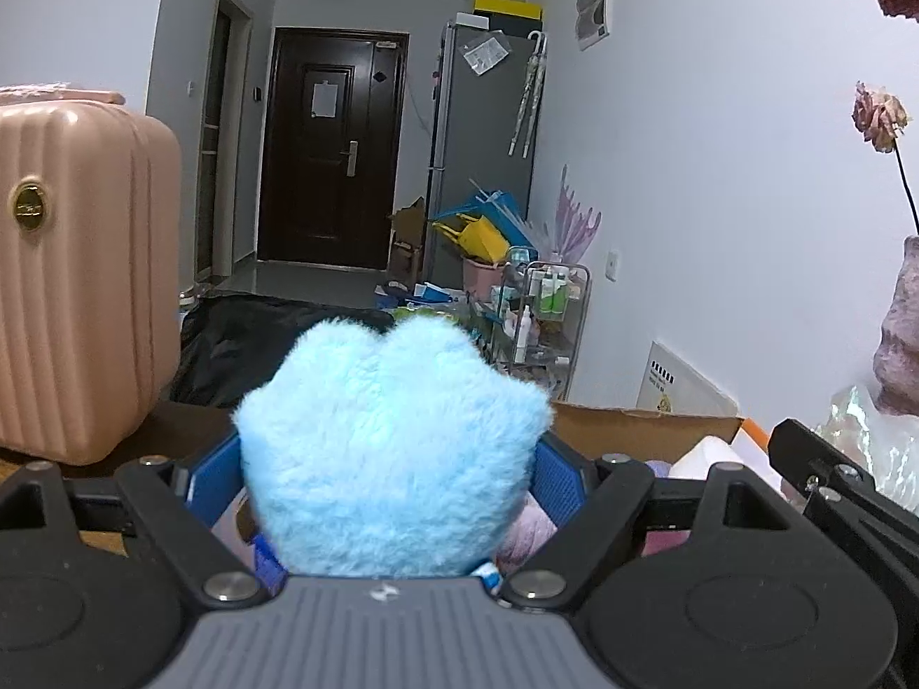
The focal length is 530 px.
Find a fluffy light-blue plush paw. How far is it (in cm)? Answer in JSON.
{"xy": [387, 455], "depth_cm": 12.1}
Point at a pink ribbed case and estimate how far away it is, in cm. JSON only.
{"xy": [45, 338], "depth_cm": 25.6}
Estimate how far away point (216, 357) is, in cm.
110.2
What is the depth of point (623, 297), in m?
1.532
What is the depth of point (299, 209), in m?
4.555
